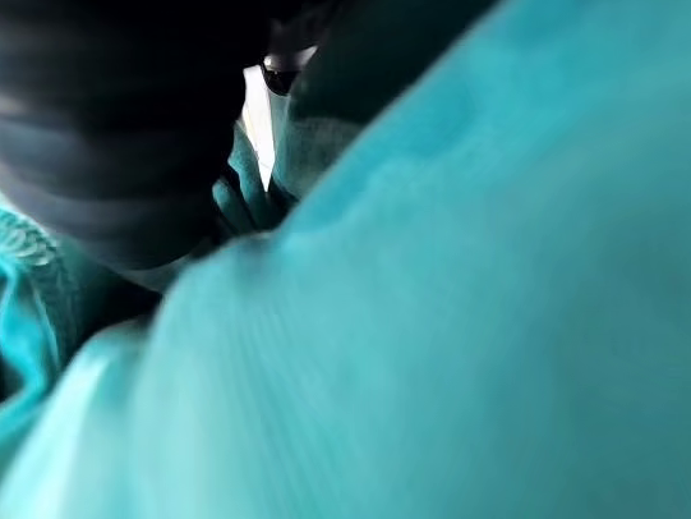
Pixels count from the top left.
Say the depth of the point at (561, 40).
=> around 9.8 centimetres
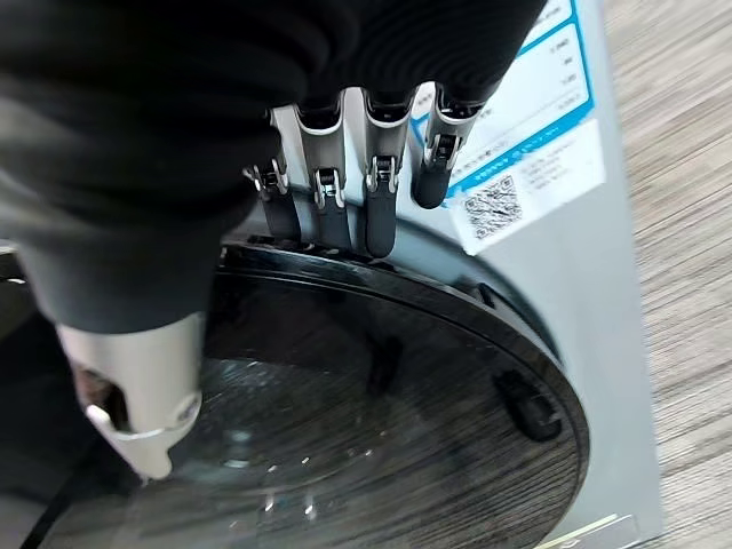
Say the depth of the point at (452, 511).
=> around 24.9 centimetres
